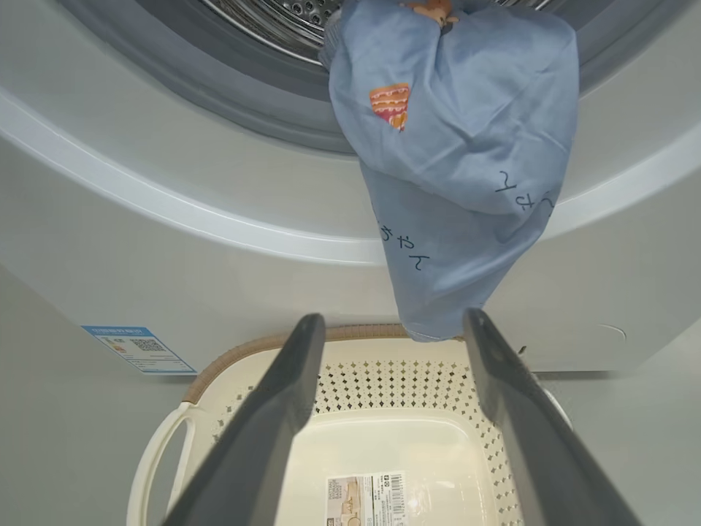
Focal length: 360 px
Of the blue QR sticker at pixel column 139, row 350 and the spot at pixel column 342, row 128, the one in front from the camera's view is the spot at pixel column 342, row 128.
The spot at pixel column 641, row 324 and the blue QR sticker at pixel column 139, row 350 sit about five hundred three millimetres from each other.
The depth at the spot at pixel column 340, row 301 is two hundred ninety-four millimetres.
As far as I can tell, the spot at pixel column 394, row 420 is three hundred ninety-two millimetres from the camera.
A string stretched from the spot at pixel column 340, row 301 to the spot at pixel column 559, row 478 would measure two hundred forty-four millimetres.
